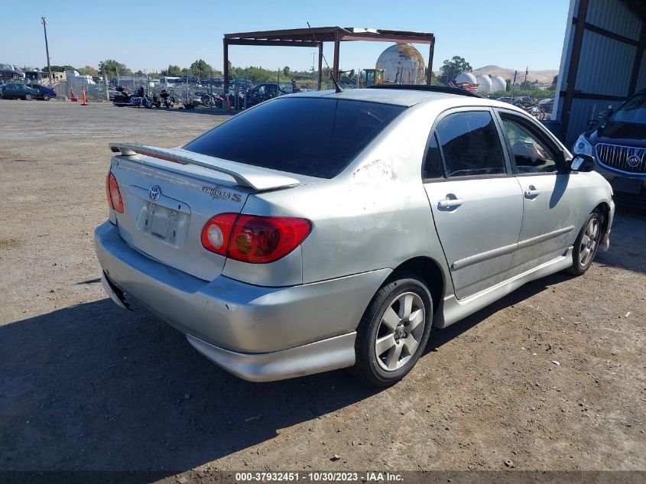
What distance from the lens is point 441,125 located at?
3211mm

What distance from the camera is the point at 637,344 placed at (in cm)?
379

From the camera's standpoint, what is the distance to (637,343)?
380cm

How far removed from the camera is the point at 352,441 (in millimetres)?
2627

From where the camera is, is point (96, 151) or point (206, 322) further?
point (96, 151)

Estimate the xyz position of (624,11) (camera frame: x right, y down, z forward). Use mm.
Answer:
(8686, -6619, 14523)

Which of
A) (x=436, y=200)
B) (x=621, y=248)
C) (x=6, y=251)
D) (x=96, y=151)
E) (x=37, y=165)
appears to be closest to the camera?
(x=436, y=200)

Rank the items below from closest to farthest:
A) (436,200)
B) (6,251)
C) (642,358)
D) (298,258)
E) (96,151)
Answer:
(298,258) → (436,200) → (642,358) → (6,251) → (96,151)

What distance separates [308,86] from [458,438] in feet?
137

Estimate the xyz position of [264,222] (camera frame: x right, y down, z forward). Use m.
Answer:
(-0.27, -0.09, 2.31)

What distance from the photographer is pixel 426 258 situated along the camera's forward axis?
9.96ft

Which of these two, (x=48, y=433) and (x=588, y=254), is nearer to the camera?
(x=48, y=433)

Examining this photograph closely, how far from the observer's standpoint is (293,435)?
266cm

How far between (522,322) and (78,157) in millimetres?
10338

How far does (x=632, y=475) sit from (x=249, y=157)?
2634mm

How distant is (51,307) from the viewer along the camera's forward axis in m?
3.91

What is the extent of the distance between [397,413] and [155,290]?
151cm

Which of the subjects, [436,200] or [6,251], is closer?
[436,200]

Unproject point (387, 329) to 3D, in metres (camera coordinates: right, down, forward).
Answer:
(0.38, 0.51, 2.95)

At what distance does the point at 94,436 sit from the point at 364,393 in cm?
149

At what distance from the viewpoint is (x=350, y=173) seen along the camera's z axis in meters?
2.68

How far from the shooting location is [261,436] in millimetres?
2641

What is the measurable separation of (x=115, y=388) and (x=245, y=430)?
86 centimetres
